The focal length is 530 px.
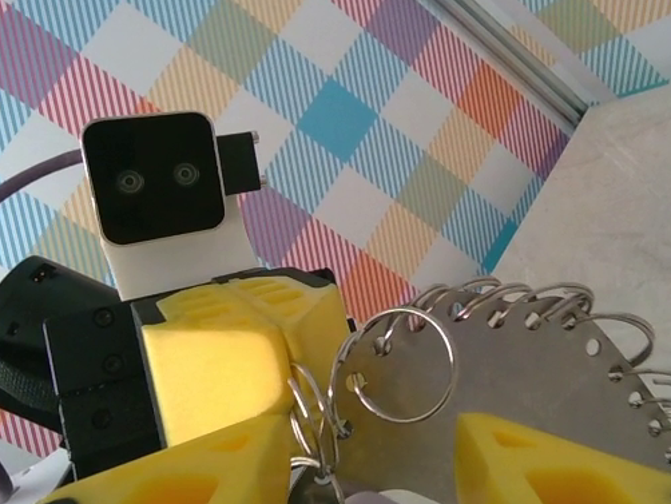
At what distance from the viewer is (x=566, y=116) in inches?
32.16

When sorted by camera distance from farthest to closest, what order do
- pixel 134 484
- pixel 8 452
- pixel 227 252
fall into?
pixel 8 452 > pixel 227 252 > pixel 134 484

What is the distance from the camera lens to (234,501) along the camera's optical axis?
2.52 inches

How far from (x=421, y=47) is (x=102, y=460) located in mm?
729

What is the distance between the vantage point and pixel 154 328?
4.84 inches

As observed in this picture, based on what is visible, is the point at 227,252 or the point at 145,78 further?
the point at 145,78

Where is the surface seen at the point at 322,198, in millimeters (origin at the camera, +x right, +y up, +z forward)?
(-17, 75, 733)

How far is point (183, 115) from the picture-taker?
0.578 ft

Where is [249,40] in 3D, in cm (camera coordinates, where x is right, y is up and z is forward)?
(-11.4, 28.2, 69.9)

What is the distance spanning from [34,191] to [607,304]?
2.166ft

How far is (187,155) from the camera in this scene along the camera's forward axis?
0.18 meters

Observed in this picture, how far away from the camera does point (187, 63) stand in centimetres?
68.1

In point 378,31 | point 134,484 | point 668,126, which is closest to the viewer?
point 134,484

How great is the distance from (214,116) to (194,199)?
0.55m

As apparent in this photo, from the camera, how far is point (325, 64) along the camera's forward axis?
727 mm

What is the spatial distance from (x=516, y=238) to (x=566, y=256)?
0.395ft

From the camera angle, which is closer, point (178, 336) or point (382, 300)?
point (178, 336)

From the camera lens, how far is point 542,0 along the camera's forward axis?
2.201 ft

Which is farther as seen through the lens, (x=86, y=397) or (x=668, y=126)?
(x=668, y=126)

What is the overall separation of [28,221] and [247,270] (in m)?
0.58

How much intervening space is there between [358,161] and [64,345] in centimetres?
61.4

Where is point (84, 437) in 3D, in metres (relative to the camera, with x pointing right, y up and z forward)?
(-0.075, -0.056, 0.161)

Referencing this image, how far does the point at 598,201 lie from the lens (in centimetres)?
62.0
